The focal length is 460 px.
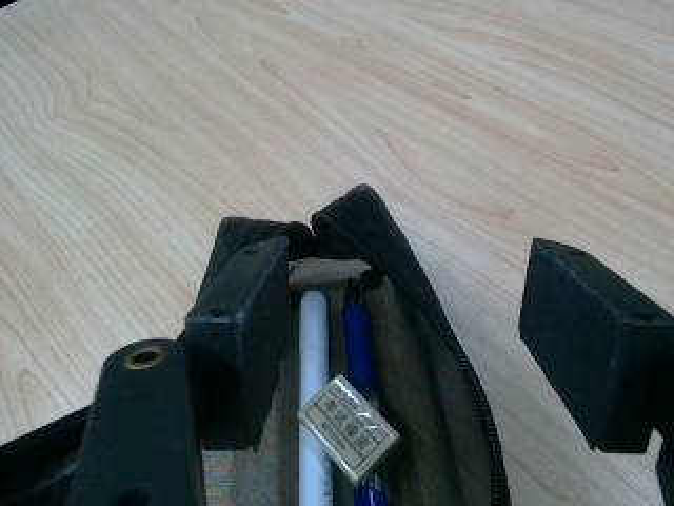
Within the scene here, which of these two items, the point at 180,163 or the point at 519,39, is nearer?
the point at 180,163

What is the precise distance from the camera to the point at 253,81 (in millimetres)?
325

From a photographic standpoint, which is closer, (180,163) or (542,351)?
(542,351)

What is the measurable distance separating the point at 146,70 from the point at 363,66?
165mm

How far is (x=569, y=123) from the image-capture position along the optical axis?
0.859 feet

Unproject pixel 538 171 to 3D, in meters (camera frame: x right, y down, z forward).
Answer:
(0.111, -0.045, 0.246)

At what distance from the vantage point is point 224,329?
7.2 centimetres

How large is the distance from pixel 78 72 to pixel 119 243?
18.4 centimetres

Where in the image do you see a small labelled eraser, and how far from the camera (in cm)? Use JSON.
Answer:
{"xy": [348, 418], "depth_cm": 16.8}

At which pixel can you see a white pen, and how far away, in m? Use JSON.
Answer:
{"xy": [312, 348], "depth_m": 0.198}

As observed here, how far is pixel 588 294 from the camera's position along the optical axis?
77 millimetres

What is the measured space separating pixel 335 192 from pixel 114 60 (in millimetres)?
234

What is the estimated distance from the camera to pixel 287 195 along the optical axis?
0.26 m

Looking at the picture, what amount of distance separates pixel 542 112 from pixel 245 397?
263 millimetres

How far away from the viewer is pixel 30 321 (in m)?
0.24

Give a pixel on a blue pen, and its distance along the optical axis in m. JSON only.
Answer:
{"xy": [359, 342], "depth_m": 0.198}

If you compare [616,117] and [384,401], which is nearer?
[384,401]

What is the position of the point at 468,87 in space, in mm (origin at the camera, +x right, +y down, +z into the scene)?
(85, -107, 292)

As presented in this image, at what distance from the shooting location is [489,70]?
29.7 cm

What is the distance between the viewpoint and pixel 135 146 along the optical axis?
0.997 feet

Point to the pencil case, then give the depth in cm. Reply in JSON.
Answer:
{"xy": [380, 226], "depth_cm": 16.4}
